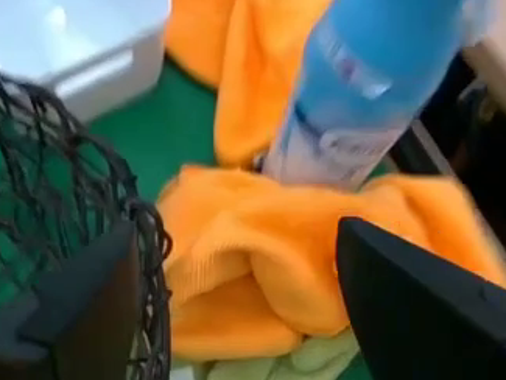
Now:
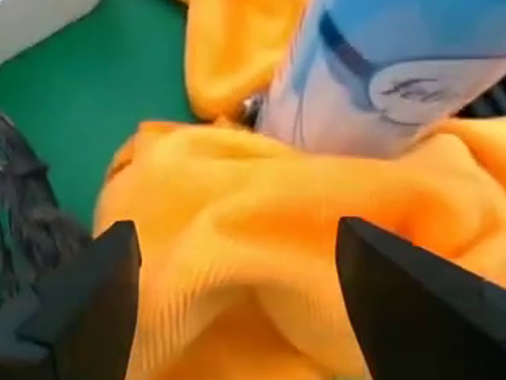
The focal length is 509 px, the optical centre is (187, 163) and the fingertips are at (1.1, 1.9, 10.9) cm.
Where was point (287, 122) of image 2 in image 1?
[278, 167]
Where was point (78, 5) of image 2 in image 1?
[142, 85]
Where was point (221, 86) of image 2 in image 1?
[239, 144]
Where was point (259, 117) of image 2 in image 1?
[263, 168]
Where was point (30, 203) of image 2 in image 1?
[122, 200]
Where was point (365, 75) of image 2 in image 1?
[318, 135]
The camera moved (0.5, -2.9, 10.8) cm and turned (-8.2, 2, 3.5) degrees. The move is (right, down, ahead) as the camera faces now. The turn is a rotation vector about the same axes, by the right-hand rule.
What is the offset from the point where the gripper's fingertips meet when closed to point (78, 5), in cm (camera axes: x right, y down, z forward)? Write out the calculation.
In image 1: (142, 85)
Lens distortion: small
Without the rotation = (142, 85) rotated by (8.2, -2, -3.5) degrees = (115, 11)
Shift in x = 115 - 78 = 37 px
Pixels from centre = 115 - 187 = -72 px
Depth = (focal length * move right - pixels from centre * move ahead) / shift = (509 * 0.5 - (-72) * 10.8) / 37 = (254.5 - (-777.6)) / 37 = 1032.1 / 37 = 27.9 cm
Right of the camera = (x - centre x) * depth / focal length = (78 - 187) * 27.9 / 509 = -6.0 cm
Down from the camera = (y - centre y) * depth / focal length = (5 - 163) * 27.9 / 509 = -8.7 cm
From the fingertips = (right, down, depth) - fingertips = (-6.0, -8.7, 27.9) - (1.1, 1.9, 10.9) = (-7.1, -10.6, 17.0) cm
Between the fingers? no
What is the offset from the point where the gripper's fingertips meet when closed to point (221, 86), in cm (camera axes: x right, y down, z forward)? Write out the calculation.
In image 1: (239, 144)
Lens distortion: small, but the shift is too small to rely on once the turn is undone
Depth by eye ≈ 25.0 cm
Right of the camera = (x - centre x) * depth / focal length = (221 - 187) * 25.0 / 509 = 1.7 cm
Down from the camera = (y - centre y) * depth / focal length = (86 - 163) * 25.0 / 509 = -3.8 cm
From the fingertips = (right, down, depth) - fingertips = (1.7, -3.8, 25.0) - (1.1, 1.9, 10.9) = (0.6, -5.7, 14.1) cm
Between the fingers? no
